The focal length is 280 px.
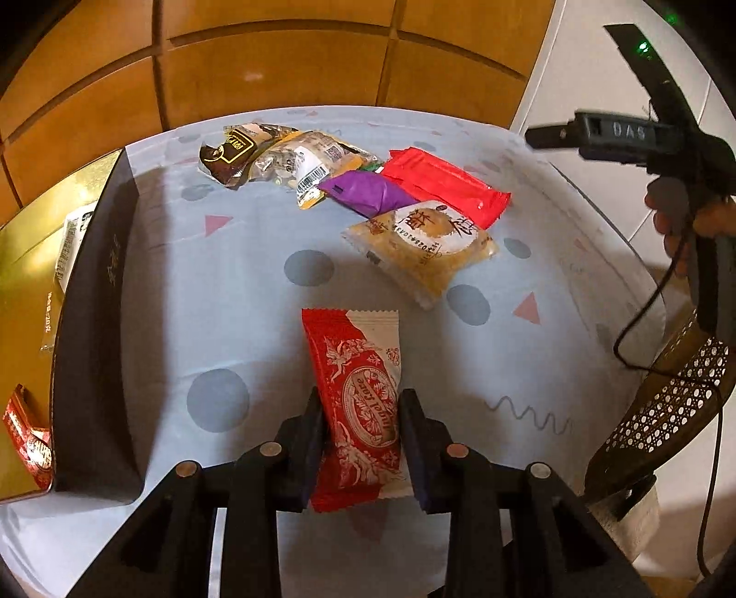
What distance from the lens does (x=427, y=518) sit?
0.102m

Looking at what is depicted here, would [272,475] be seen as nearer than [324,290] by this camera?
Yes

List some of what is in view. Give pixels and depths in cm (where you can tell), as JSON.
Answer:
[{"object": "red-and-white wafer packet", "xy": [357, 395], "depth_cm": 10.1}, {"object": "wooden panelled wall", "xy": [276, 60]}, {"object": "patterned tablecloth", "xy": [238, 239], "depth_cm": 17.6}, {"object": "red packet", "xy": [27, 436]}, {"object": "cable", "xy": [618, 342]}, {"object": "tan pastry packet", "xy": [422, 246], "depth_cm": 16.4}]

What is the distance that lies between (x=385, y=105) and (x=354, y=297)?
485mm

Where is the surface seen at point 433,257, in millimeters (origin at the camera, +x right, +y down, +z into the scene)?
(42, -38, 162)

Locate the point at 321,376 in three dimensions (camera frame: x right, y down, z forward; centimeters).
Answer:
(-1.5, 2.1, 10.3)

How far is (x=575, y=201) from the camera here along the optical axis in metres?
0.349

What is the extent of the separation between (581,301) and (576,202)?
11.23 inches

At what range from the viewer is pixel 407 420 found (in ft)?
0.304

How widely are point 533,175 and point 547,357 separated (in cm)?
36.0

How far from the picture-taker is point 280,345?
0.455 ft

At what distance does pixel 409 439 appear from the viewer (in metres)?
0.087

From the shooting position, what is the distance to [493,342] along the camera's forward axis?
160mm

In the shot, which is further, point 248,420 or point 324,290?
point 324,290

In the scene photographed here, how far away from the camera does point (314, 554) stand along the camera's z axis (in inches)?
3.40

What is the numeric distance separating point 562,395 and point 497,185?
0.867 ft

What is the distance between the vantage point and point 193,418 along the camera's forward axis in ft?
0.357

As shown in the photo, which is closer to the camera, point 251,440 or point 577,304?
point 251,440
